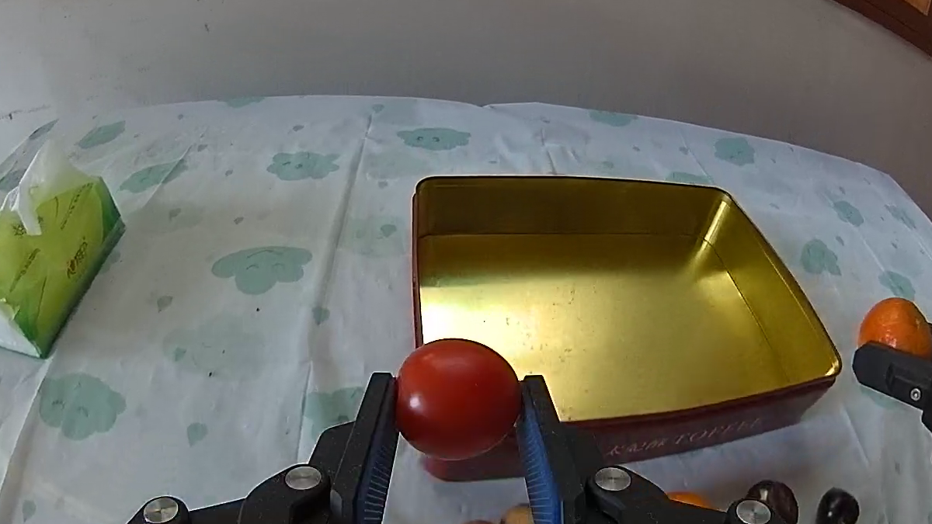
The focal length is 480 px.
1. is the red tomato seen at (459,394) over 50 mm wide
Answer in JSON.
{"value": false}
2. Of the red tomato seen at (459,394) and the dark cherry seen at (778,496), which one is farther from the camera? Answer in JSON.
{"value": "dark cherry"}
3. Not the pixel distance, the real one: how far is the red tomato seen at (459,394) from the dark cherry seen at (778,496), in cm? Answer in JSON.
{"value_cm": 19}
